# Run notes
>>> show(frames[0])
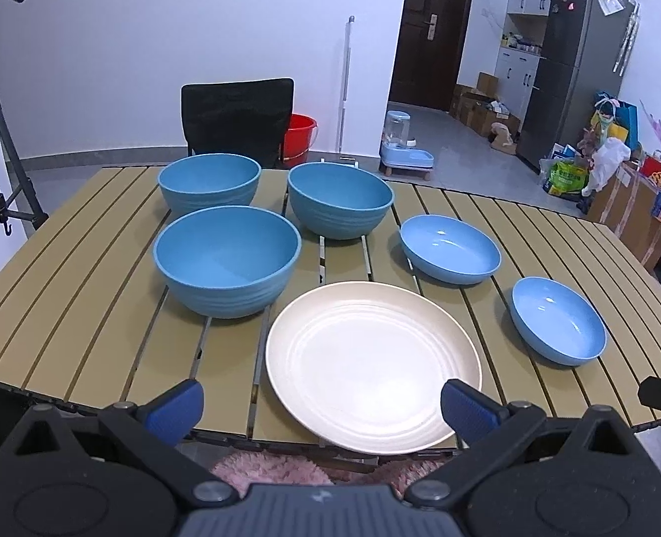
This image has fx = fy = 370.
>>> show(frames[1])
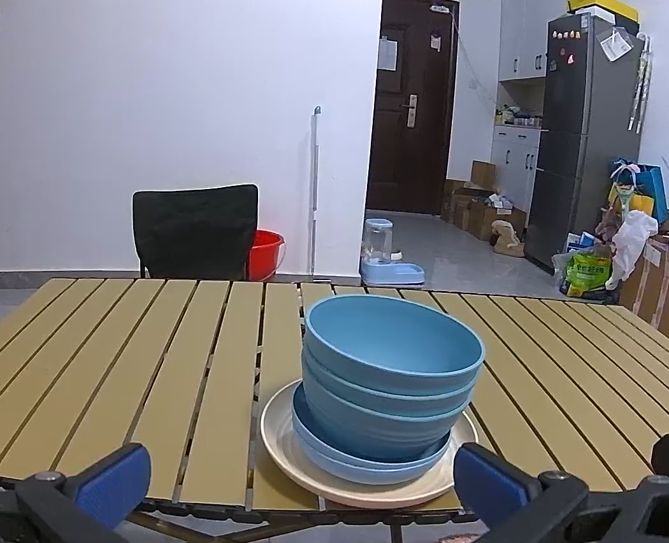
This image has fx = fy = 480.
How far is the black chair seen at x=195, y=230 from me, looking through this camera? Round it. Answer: 121 centimeters.
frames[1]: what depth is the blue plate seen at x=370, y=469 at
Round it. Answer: 34 centimeters.
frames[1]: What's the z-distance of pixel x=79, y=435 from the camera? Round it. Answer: 38 centimeters.
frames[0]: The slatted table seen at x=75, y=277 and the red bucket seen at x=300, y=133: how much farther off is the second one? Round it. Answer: 120 centimeters.
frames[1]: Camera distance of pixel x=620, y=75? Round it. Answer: 248 centimeters.
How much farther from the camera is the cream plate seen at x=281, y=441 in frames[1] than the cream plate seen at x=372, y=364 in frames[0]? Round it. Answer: 5 centimeters.
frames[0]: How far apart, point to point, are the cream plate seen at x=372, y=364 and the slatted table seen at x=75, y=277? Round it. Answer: 37 centimeters.
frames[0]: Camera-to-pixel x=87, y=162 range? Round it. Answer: 186 centimeters.
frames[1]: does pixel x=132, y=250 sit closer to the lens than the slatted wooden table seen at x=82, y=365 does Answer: No.
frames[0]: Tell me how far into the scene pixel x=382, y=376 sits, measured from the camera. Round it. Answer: 32 centimeters.
